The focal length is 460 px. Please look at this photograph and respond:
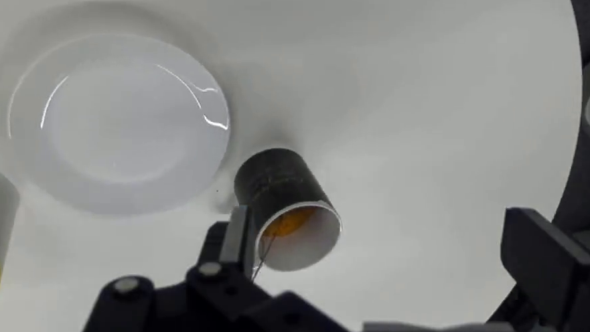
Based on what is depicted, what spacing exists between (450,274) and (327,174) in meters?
0.334

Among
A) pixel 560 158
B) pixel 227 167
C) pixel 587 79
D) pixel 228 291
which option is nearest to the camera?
pixel 228 291

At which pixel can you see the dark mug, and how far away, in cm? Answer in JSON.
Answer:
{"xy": [276, 183], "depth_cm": 44.0}

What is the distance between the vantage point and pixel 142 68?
1.290ft

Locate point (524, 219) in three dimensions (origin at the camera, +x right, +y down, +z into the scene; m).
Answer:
(0.074, 0.017, 0.149)

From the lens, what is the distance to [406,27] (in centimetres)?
45.8

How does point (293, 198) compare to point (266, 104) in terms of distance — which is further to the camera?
point (266, 104)

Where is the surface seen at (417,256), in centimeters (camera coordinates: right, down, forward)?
(18.0, 13.2, 67.8)

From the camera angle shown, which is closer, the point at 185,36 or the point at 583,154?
the point at 185,36

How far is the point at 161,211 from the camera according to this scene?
19.01 inches

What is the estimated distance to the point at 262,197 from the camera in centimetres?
43.6

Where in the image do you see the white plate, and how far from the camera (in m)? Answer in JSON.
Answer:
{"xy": [119, 119], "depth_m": 0.413}

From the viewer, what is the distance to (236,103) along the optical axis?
44.5 cm

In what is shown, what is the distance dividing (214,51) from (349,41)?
0.131 metres

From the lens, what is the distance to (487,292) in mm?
806

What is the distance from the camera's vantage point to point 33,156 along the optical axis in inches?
15.78

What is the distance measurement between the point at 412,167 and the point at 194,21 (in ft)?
1.050

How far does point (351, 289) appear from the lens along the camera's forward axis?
2.210 ft

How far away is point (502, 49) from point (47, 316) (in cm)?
59.4
